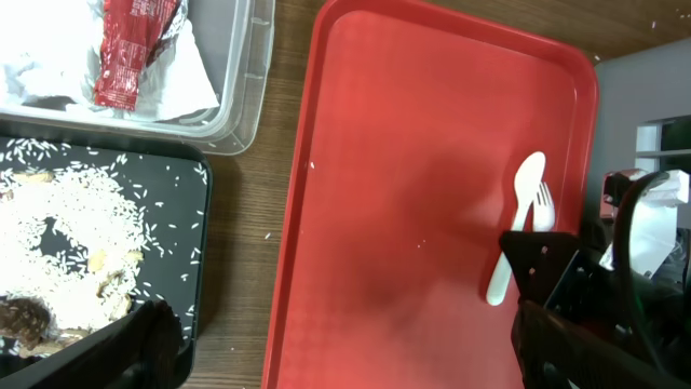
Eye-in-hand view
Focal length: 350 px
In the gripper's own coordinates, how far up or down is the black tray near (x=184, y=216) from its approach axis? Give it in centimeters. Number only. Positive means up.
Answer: -7.0
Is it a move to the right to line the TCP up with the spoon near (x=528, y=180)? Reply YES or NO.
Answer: YES
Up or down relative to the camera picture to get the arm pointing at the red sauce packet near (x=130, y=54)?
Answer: up
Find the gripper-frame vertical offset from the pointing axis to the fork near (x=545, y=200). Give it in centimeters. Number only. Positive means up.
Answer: -8.7
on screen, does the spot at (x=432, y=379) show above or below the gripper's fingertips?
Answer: below
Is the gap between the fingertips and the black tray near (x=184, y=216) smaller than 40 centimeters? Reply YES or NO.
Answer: YES
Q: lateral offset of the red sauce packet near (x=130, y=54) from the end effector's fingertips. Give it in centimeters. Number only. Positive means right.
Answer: -15.6
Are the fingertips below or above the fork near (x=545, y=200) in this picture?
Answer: below
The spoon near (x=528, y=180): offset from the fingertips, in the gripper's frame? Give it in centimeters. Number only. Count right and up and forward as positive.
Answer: 18.4, -7.0, 25.3
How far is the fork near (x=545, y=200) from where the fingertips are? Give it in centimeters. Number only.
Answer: 32.9
